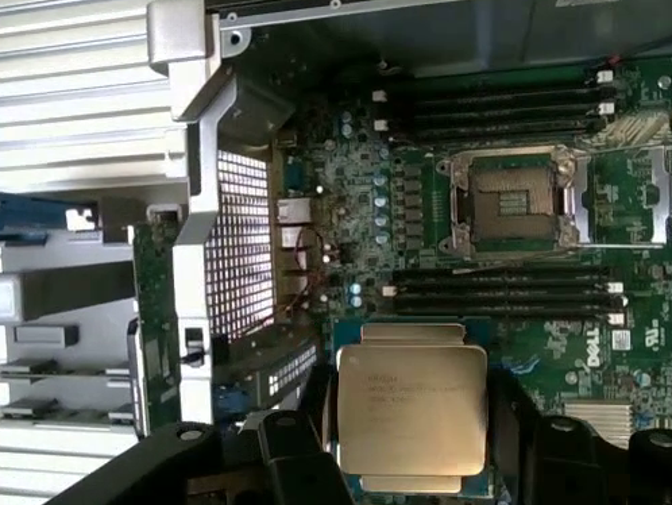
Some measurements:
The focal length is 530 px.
1. what is distance of the cpu at (413,411) to the camera
(in millimetres) Number only.
135
2. Is pixel (647,73) at less than 100 millimeters from the camera? (yes/no)
no
3. Quick one: depth of pixel (447,110) (millimetres)? Number only.
365
4. Assess if pixel (590,304) is at a larger distance from the camera than pixel (448,490). (yes/no)
yes
5. How far away from the viewer does pixel (387,27) sit (millimetres)? Number only.
268
6. What distance separates pixel (583,388) from the camera (millimetres)? Number only.
352
